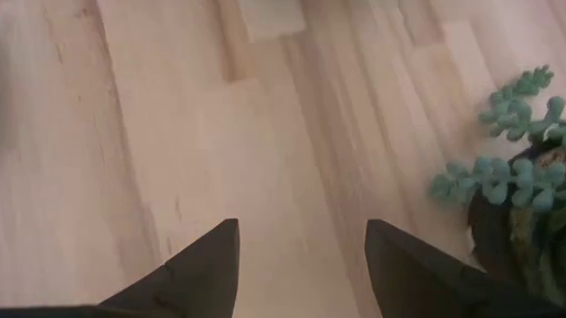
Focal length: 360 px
the small plant near (x=540, y=182) camera distance	16.9 cm
estimated 3D distance, the point at (x=470, y=216) to the small plant near (x=540, y=182)	5.8 cm
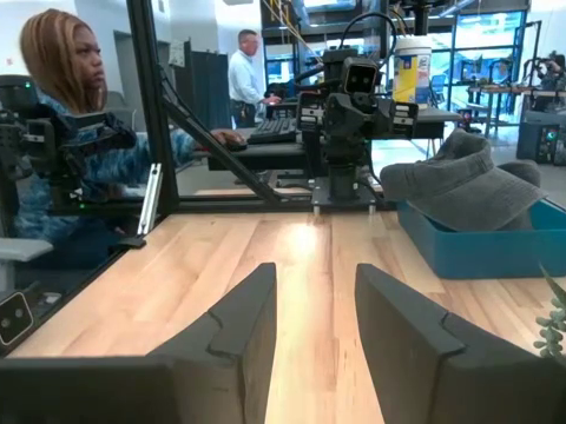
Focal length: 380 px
the grey hat near (x=469, y=177) camera distance	49.5 cm
estimated 3D distance, the point at (x=248, y=250) to the grey hat near (x=469, y=177)	33.8 cm
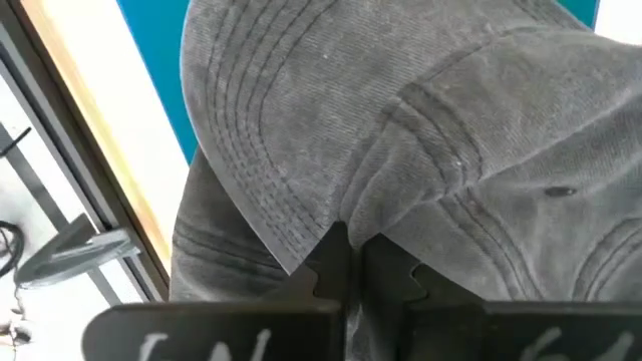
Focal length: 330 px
the point at (x=161, y=291) camera distance	28.6 cm
estimated 3D distance, the point at (x=161, y=291) to the point at (x=605, y=342)	31.6 cm
